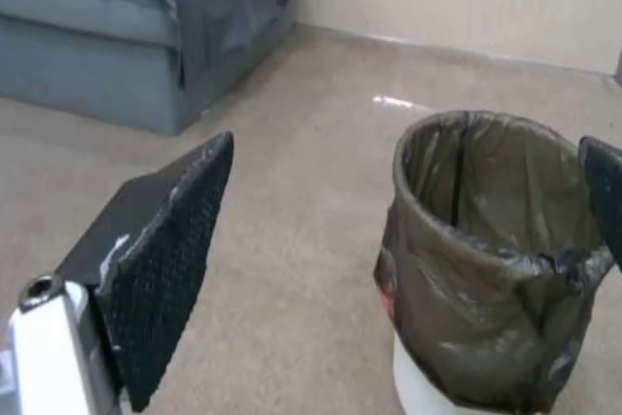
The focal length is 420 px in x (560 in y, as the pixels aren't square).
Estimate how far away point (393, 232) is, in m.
0.488
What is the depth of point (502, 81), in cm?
135.7
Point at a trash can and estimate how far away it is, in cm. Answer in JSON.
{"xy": [487, 265], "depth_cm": 35.5}
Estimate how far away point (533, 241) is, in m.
0.561
